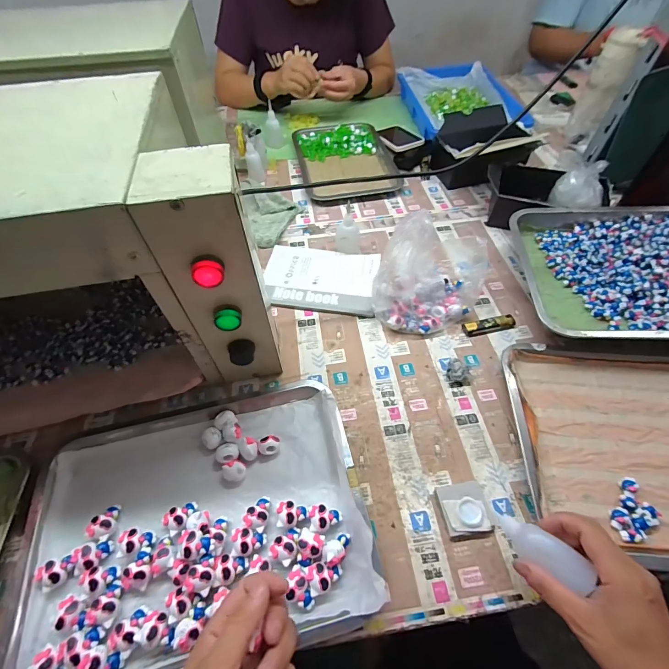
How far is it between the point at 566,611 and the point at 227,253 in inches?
16.26

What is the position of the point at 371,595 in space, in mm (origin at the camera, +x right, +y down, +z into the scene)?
(34, 241, 321)

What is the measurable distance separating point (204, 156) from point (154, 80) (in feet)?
0.666

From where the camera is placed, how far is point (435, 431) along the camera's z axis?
0.439 meters

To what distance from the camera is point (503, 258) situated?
2.057 ft

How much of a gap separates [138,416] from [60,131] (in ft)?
1.072

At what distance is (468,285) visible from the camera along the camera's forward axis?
0.539 meters

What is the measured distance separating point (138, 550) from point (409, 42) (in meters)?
2.583

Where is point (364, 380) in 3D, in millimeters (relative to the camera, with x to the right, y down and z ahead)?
(42, 64, 482)

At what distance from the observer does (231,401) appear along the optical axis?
0.472 metres

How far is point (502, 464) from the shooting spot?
0.415 metres

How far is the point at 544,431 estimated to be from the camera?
0.436m

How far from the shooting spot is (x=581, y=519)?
297 millimetres

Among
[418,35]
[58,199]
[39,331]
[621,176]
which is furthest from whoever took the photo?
[418,35]

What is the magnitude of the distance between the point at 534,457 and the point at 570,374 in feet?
0.511

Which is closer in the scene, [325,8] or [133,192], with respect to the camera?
[133,192]

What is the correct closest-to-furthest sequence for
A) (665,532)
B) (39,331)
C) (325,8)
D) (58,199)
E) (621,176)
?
(58,199) → (665,532) → (39,331) → (621,176) → (325,8)

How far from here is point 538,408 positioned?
0.451 m

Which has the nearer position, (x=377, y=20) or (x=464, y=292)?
(x=464, y=292)

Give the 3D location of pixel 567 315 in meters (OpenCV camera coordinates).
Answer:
(0.348, -0.029, 0.517)

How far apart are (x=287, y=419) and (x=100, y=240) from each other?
27.7cm

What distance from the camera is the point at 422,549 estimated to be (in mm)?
363
